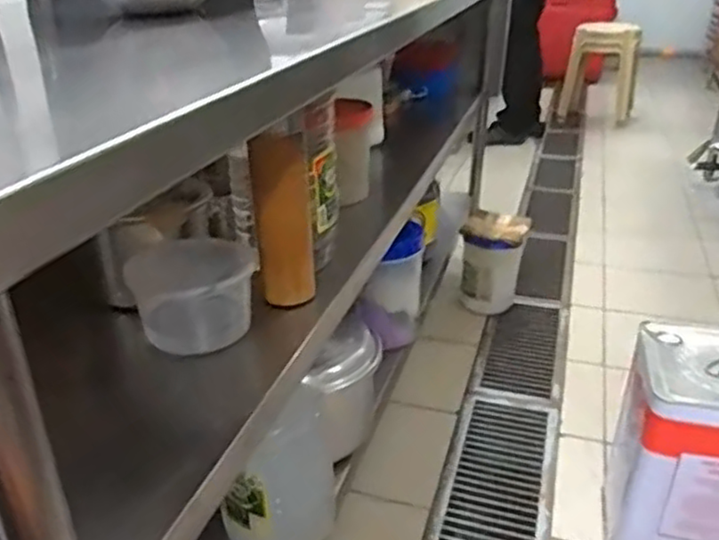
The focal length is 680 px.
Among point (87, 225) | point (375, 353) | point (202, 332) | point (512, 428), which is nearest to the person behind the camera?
point (87, 225)

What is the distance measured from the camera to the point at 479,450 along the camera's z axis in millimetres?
1417

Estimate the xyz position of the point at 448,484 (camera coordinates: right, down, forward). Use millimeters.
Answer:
(173, 421, 1315)

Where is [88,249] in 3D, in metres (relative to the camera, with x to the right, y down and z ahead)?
(-0.338, -0.025, 0.828)

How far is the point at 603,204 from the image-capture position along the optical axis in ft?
9.260

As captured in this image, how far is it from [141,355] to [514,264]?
1263 millimetres

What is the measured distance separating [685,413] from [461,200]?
123.5 centimetres

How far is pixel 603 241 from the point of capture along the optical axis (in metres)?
2.442

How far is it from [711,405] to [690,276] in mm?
1314

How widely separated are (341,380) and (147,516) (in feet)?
1.582

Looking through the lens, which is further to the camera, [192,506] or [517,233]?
[517,233]

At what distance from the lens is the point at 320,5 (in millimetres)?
1797

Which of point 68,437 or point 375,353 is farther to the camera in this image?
point 375,353

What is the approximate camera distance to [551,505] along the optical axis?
50.05 inches

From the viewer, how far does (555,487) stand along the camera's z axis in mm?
1315

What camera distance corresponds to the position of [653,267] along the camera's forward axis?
7.313 ft

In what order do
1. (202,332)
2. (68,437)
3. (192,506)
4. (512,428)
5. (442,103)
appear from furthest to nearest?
1. (442,103)
2. (512,428)
3. (68,437)
4. (202,332)
5. (192,506)

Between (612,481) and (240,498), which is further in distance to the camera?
(612,481)

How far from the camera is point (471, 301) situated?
194.7cm

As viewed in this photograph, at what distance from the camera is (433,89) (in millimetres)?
2017

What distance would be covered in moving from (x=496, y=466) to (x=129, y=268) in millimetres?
906

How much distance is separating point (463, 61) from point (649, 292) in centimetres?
86.4

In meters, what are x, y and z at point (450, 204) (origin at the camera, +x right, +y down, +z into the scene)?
(0.266, -0.189, 2.060)
